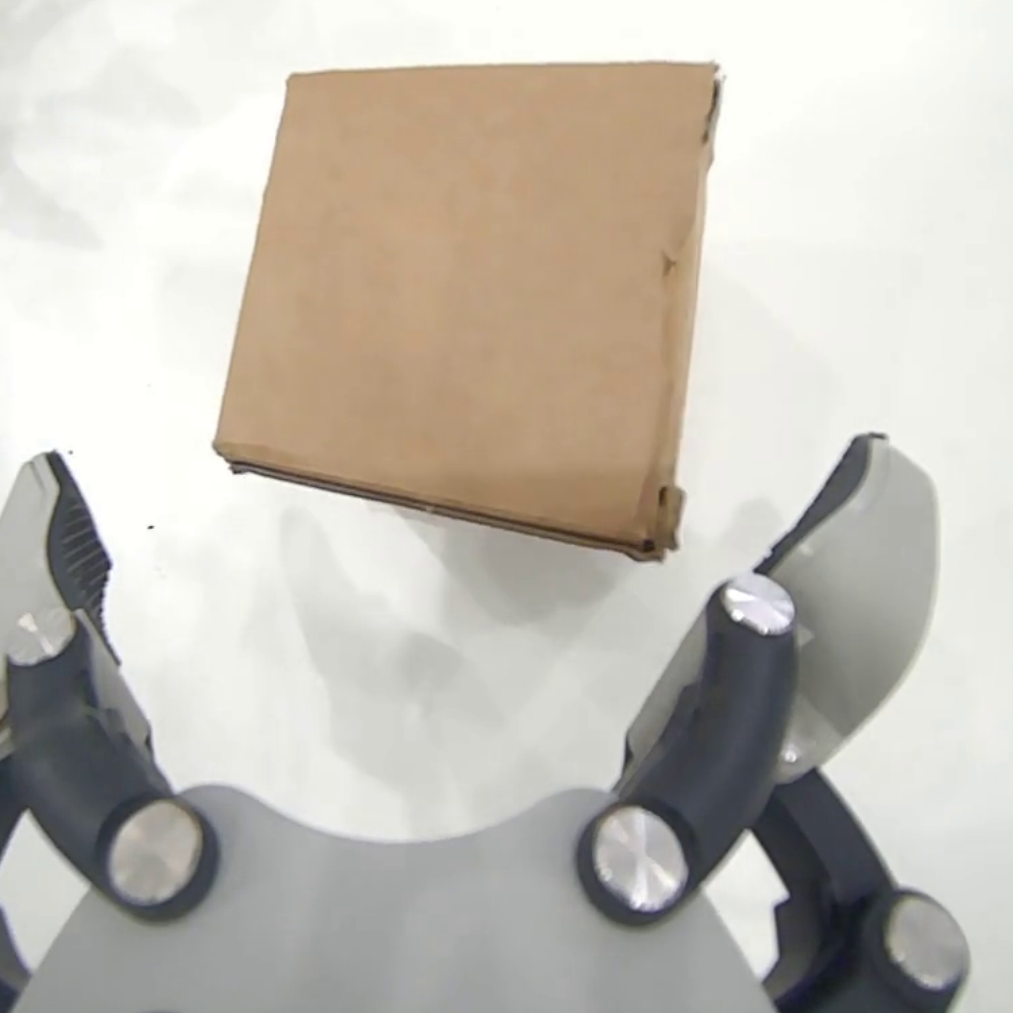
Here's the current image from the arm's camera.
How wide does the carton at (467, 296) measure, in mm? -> 84
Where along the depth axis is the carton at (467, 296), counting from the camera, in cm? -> 11.5
